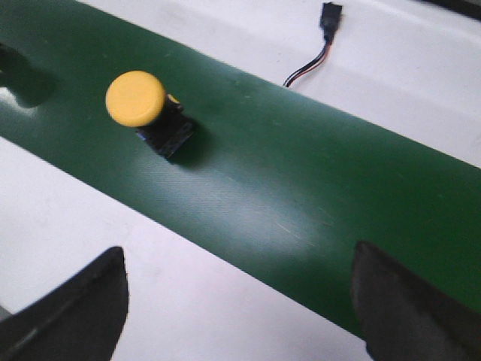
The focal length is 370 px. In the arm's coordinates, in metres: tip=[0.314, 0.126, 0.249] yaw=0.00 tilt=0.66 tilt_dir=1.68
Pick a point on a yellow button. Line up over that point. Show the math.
Yellow button: at (136, 94)
Going straight down, the gripper lands at: (265, 280)
Offset right in the image ≈ -0.072 m
Offset up in the image ≈ 0.109 m
Image right, in the arm's axes = (cos(yaw), sin(yaw)) = (cos(0.00), sin(0.00)) = (1.000, 0.000)
Image up, in the arm's axes = (-sin(yaw), cos(yaw)) = (0.000, 1.000)
Move = offset right × image right + offset up × image up = -0.072 × (1.000, 0.000) + 0.109 × (0.000, 1.000) = (-0.072, 0.109) m
Goal = tip + move = (0.314, 0.126) + (-0.072, 0.109) = (0.242, 0.235) m
Length of the move = √((-0.072)² + 0.109²) = 0.131 m
Lined up before moving (within 0.02 m)? 0.131 ≥ 0.02, so no
